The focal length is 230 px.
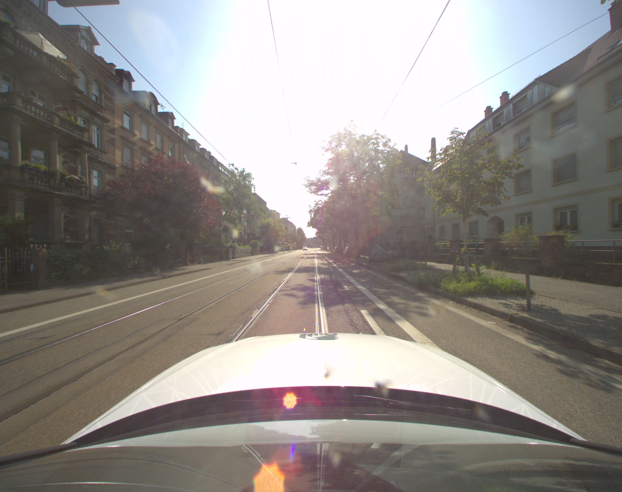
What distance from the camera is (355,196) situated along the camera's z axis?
86.8ft

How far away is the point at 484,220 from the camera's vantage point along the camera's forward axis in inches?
810

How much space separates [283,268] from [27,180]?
47.1ft

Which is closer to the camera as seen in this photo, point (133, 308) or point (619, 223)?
point (133, 308)

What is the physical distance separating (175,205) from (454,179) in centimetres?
1704

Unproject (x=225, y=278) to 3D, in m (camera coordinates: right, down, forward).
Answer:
(-4.62, 1.70, 12.00)

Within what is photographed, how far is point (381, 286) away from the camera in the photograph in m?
8.65

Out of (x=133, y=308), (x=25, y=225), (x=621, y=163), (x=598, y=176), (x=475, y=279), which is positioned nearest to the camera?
(x=133, y=308)

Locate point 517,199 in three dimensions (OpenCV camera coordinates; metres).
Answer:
(14.97, -3.27, 17.19)

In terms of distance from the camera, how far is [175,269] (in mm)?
16452

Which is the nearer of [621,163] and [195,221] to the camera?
[621,163]

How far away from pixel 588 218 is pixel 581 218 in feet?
1.08

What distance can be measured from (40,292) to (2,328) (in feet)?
17.3

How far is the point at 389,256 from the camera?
53.6ft

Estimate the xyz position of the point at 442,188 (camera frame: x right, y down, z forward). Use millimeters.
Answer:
(4350, -1883, 7955)

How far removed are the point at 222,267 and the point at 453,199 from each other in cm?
1739

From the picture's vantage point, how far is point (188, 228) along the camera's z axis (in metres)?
18.3

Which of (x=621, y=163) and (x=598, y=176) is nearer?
(x=621, y=163)

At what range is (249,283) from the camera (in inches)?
401

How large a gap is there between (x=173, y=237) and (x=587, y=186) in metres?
27.6

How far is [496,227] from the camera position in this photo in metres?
20.0

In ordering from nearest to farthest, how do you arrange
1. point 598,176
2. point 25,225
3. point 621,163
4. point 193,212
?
1. point 25,225
2. point 621,163
3. point 598,176
4. point 193,212

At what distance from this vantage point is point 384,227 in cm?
3266
